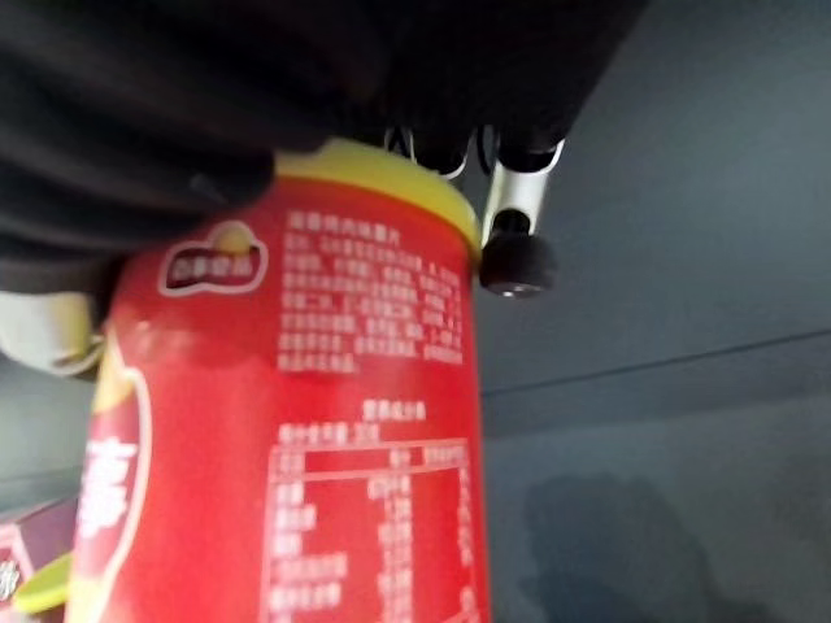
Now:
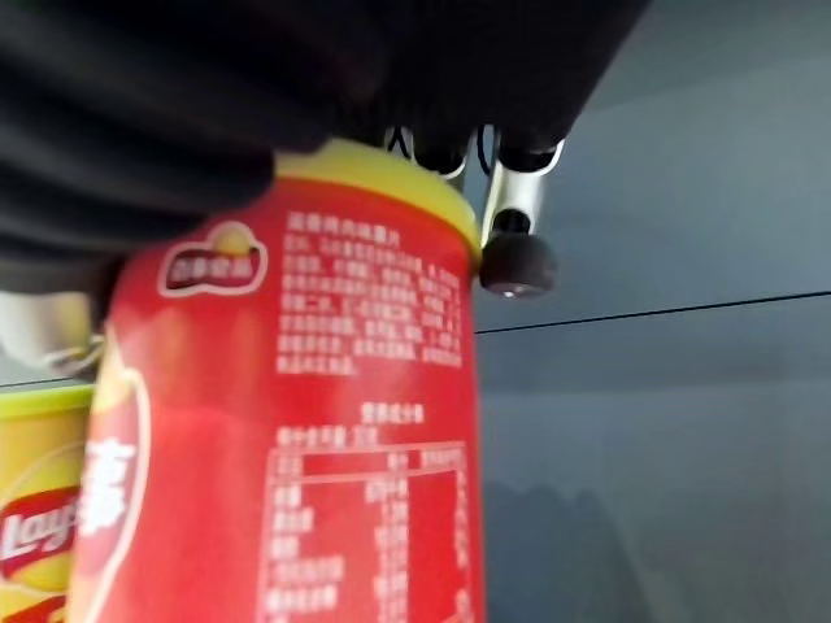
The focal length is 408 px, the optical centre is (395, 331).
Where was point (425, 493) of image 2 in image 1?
moved
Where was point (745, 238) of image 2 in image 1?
[792, 289]
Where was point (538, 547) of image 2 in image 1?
[648, 558]
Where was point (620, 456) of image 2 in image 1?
[708, 480]
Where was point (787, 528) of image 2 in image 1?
out of view
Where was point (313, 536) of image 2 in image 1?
moved
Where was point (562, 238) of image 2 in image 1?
[625, 299]
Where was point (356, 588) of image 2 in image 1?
moved
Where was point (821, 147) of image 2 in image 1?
out of view
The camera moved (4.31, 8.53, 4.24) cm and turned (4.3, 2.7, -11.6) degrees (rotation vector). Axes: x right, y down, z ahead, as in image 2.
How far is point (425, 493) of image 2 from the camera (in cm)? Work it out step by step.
In image 1: it moved, so can't triangulate
Estimated depth ≈ 6.6 cm
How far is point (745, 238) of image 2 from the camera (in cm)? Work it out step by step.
In image 1: (792, 289)
Lens distortion: small
With the camera's turn undone = (792, 289) rotated by (-4.3, -2.7, 11.6) degrees = (754, 396)
Disparity in y = 396 − 238 = 158 px
Pixels from centre = 396 − 331 = 65 px
Depth = (focal length × move down − pixels from centre × move ahead) / disparity = (408 × 8.53 − 65 × 4.24) / 158 = (3480.24 − 275.6) / 158 = 3204.64 / 158 = 20.3 cm
